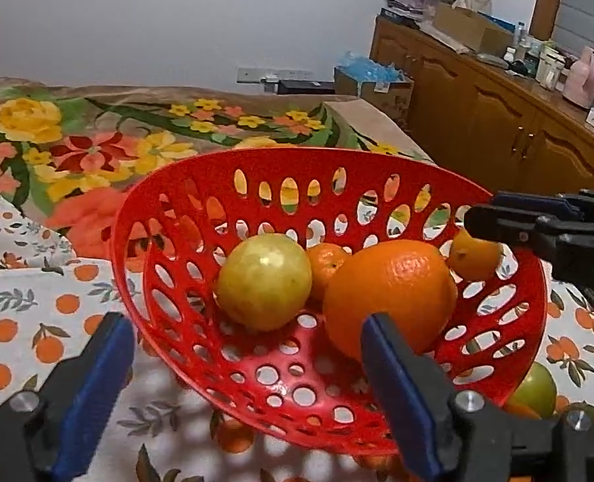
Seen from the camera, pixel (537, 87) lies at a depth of 1376 millimetres.
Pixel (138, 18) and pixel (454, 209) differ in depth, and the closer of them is pixel (454, 209).
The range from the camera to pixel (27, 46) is 1479 millimetres.
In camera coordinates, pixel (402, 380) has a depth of 89 millimetres.
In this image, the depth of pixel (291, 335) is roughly 280 millimetres.
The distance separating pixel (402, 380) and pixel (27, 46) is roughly 2142 millimetres.
